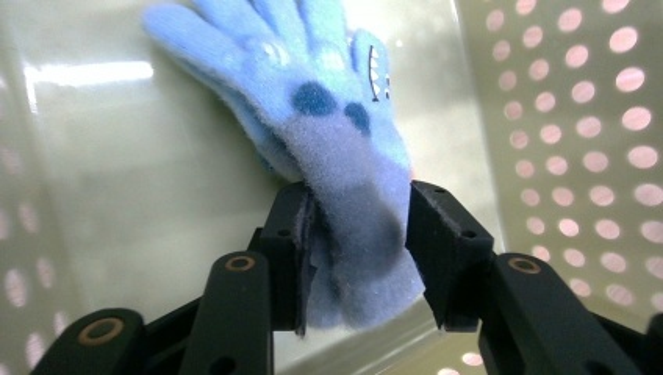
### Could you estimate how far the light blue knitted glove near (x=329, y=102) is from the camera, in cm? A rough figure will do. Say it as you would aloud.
nine centimetres

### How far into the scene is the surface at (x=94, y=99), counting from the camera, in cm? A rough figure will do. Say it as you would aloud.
eleven centimetres

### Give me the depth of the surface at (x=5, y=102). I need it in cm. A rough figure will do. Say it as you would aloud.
nine centimetres

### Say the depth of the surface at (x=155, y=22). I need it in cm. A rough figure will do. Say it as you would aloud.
nine centimetres

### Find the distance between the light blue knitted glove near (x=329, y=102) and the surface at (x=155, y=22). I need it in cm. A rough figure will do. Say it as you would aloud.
five centimetres

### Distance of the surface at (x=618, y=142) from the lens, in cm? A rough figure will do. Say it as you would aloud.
fourteen centimetres

